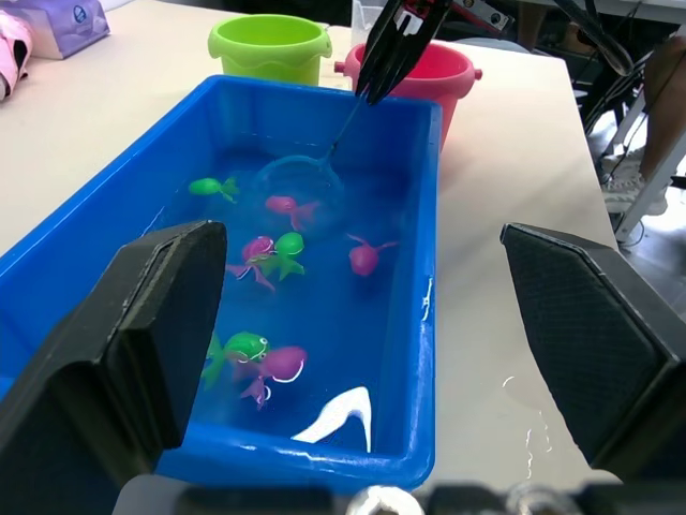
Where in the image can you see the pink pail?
(440, 78)

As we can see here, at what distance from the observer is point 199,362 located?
7.9 cm

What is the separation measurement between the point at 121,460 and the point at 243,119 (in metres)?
0.320

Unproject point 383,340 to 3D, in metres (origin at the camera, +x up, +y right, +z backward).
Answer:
(-0.045, 0.023, -0.221)

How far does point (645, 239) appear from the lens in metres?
1.411

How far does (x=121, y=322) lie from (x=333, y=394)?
15.3 centimetres

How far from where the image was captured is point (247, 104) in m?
0.338

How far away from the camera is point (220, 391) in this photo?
19.4 cm

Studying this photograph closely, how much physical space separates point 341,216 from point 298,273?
64 millimetres

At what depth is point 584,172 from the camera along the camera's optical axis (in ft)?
1.347

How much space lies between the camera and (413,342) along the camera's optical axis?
145 mm

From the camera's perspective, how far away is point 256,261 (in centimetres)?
26.1

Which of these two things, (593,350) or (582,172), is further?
(582,172)

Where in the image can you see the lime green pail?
(269, 45)

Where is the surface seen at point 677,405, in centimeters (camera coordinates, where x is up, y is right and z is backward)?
(-2.0, 4.6, -5.5)

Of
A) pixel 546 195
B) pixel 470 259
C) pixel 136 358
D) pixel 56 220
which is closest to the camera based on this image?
pixel 136 358

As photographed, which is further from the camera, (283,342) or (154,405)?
(283,342)

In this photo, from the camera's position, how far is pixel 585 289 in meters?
0.067

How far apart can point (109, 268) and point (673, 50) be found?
146.1cm
